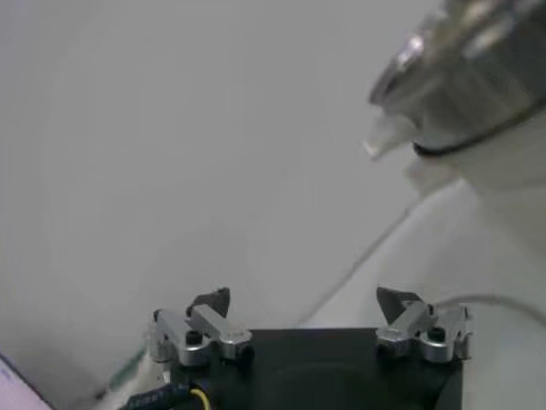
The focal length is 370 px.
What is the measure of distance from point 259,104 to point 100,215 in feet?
1.19

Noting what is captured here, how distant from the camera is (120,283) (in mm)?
721

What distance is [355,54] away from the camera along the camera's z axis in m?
0.62

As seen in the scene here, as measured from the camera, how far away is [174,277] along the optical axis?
71.6cm

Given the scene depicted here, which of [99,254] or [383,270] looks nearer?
[383,270]

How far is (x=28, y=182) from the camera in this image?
0.69 meters

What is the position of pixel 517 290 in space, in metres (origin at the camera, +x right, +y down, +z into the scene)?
(0.232, 0.080, 0.338)

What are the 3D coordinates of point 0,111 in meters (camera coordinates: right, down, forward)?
(-0.486, -0.165, 0.662)

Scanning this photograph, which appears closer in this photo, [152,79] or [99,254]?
[152,79]

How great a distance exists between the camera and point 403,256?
1.878 feet

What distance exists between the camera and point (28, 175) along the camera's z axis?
2.243 feet

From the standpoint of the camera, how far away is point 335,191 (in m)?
0.67

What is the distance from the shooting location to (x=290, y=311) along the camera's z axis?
72.3 centimetres

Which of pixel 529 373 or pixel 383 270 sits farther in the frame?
pixel 383 270

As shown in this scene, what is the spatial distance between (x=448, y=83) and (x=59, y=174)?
671mm

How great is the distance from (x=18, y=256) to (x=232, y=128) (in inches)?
19.24

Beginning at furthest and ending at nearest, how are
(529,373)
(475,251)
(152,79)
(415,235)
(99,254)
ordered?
(99,254)
(152,79)
(415,235)
(475,251)
(529,373)

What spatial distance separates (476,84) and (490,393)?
24.5 centimetres

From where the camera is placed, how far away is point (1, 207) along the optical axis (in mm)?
698

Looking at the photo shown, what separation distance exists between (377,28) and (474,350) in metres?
0.51

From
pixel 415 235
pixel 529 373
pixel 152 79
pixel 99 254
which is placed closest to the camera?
pixel 529 373

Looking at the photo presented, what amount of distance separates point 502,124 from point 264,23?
1.544ft

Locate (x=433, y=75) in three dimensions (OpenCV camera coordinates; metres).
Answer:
(0.113, -0.091, 0.256)
